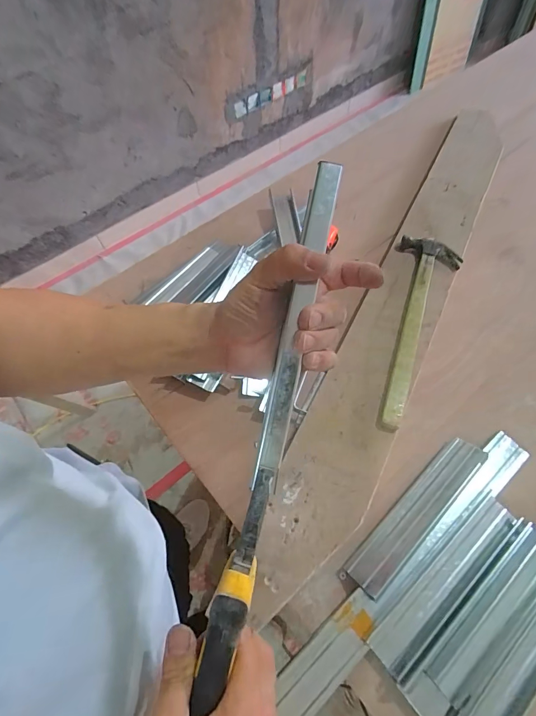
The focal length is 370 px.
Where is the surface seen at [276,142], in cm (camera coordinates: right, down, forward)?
(5.1, -126.0, 214.3)

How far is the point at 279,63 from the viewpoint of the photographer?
194.9 cm

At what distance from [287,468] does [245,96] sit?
6.543 feet

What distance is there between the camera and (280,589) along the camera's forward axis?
43.0 cm

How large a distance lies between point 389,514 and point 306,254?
1.270 feet

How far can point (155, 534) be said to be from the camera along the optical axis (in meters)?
0.358

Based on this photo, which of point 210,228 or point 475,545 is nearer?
point 475,545

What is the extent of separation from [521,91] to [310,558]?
127.8 centimetres

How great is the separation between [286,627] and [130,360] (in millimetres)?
363

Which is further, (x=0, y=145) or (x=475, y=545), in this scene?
(x=0, y=145)

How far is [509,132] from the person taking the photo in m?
0.918

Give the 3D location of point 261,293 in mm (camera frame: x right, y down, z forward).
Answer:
(-5, -48, 270)

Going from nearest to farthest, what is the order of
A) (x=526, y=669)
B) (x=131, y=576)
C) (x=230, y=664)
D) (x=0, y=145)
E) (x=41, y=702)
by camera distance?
(x=41, y=702), (x=230, y=664), (x=131, y=576), (x=526, y=669), (x=0, y=145)

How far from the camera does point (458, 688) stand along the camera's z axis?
0.382 metres

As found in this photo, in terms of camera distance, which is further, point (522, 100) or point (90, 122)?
point (90, 122)

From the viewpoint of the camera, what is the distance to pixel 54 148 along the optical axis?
137.3cm

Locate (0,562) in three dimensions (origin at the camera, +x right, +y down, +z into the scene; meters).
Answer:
(-0.146, 0.112, 0.200)

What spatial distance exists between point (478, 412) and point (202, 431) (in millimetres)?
419

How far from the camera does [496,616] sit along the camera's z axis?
415 millimetres

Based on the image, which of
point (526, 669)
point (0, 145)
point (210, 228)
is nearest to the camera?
point (526, 669)

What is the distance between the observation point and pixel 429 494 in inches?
19.22

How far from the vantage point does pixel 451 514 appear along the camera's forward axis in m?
0.470

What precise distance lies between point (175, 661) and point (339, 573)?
0.286 m
